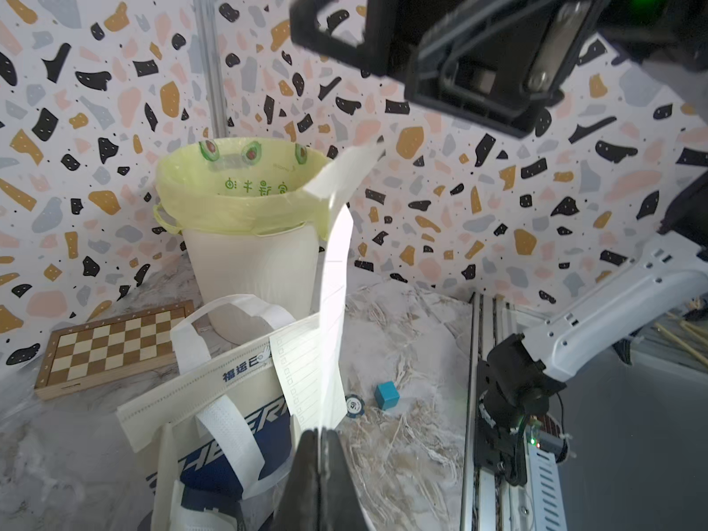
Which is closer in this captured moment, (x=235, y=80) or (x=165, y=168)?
(x=165, y=168)

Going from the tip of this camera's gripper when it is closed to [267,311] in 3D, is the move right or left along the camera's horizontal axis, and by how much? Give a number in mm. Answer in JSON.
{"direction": "left", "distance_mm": 81}

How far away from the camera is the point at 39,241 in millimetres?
450

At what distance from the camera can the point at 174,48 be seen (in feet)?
1.962

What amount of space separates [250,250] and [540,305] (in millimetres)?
667

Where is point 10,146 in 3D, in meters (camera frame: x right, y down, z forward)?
(-0.506, -0.166, 0.393)

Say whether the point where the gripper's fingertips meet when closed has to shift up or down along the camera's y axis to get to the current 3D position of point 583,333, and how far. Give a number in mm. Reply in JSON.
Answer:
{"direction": "down", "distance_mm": 26}

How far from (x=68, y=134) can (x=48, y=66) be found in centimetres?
8.9

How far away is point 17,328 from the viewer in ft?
1.459

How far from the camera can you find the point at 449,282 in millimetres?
776

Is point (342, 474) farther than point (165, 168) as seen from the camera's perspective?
No

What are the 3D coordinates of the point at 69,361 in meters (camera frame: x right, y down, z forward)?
(-0.463, 0.146, 0.433)

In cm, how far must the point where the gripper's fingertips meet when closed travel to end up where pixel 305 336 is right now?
17.9

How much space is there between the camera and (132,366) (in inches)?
17.76

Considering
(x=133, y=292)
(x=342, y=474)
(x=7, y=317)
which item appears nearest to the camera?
(x=342, y=474)

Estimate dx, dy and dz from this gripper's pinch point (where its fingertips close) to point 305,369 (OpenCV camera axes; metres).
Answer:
(-0.036, 0.037, 0.179)

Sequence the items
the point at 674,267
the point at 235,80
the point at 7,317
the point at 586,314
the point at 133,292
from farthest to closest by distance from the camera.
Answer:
the point at 235,80 → the point at 133,292 → the point at 7,317 → the point at 586,314 → the point at 674,267

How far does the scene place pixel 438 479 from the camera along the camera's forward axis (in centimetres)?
43.7

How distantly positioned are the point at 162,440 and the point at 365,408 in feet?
1.181

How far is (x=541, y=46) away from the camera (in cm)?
12.9

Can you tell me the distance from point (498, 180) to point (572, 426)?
43.5cm

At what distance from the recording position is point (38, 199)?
0.438 meters

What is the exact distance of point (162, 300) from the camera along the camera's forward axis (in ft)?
1.981

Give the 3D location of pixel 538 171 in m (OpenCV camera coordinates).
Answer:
(0.344, -0.165, 0.613)

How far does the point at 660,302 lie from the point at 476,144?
1.240 feet

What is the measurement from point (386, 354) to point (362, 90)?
510mm
